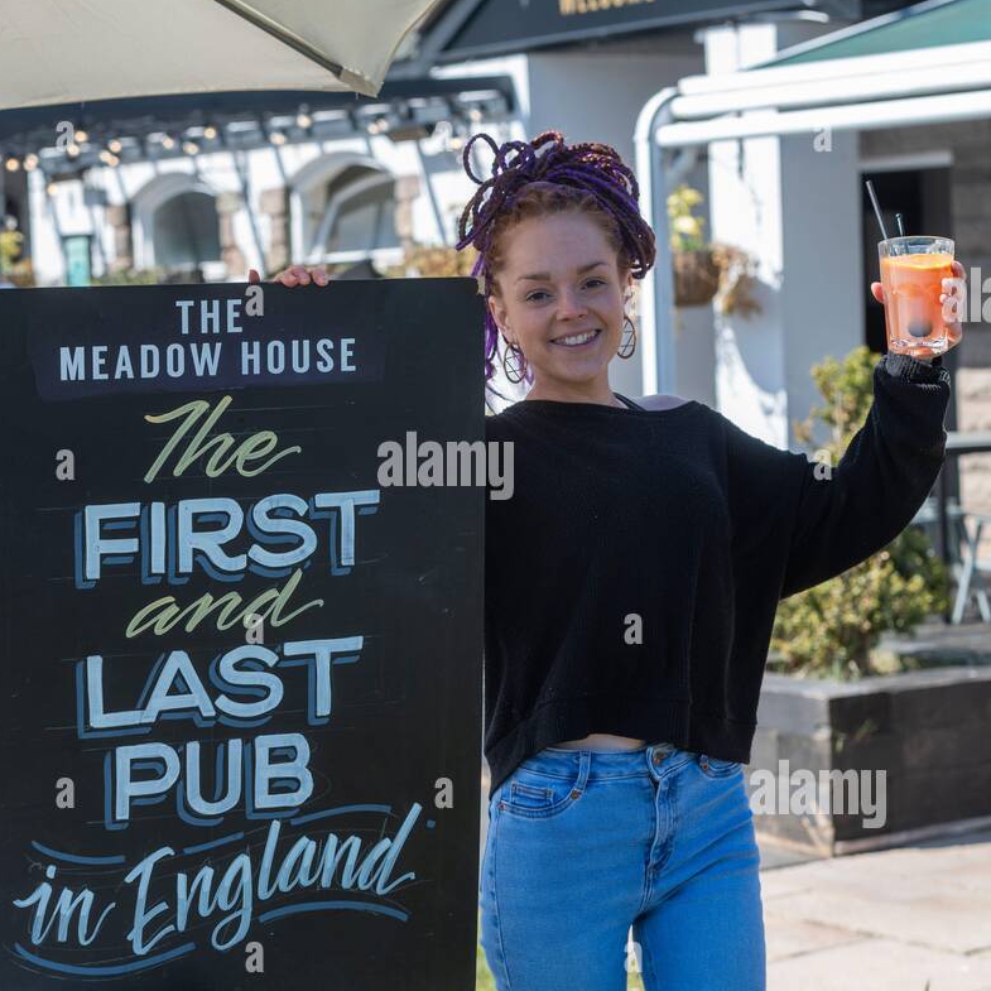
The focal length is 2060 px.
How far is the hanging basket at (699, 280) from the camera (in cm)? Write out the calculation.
Edge pixels: (695, 247), (695, 308)
Actual span: about 35.6 cm
Span in pixels = 308 - 247 = 61 px
Distance = focal length * actual span / span in pixels = 2060 * 35.6 / 61 = 1202.2 cm
